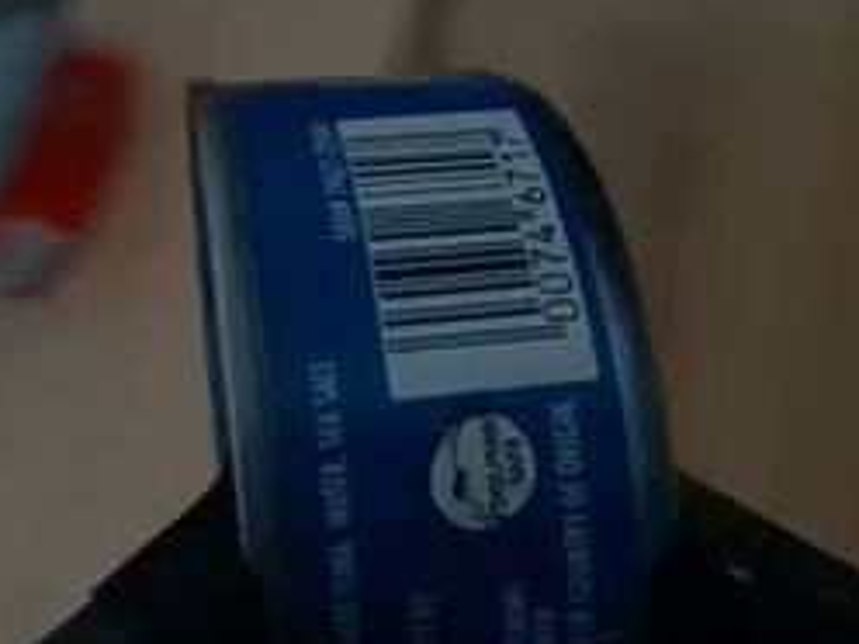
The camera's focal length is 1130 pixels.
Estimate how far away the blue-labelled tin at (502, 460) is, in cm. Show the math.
True span: about 3.3 cm
Endpoints: (239, 498), (664, 438)
Span in the image = sqrt((664 - 239)^2 + (498 - 438)^2) = 429 px
Depth = focal length * true span / span in the image = 1130 * 3.3 / 429 = 8.7 cm
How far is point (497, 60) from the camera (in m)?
0.445
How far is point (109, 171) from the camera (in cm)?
30.6
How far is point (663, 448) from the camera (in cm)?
8.8
